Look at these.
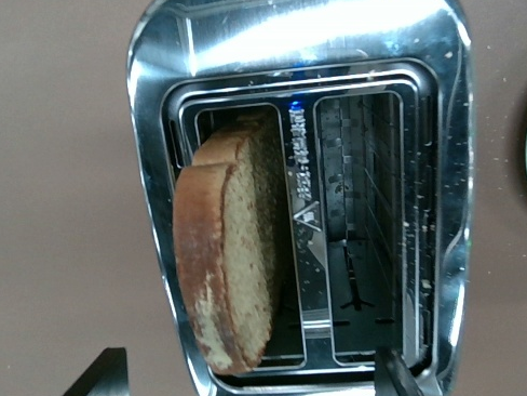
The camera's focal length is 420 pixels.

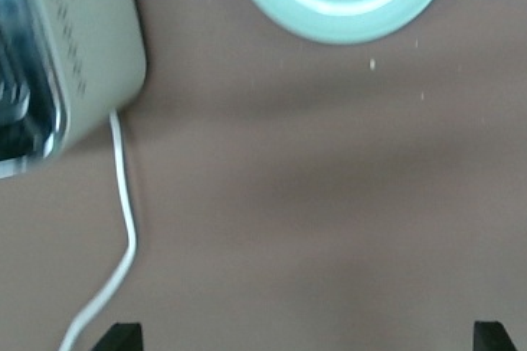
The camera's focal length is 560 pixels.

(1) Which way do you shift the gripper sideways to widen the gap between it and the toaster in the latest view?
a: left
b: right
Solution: b
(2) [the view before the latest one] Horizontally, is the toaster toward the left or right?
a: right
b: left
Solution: a
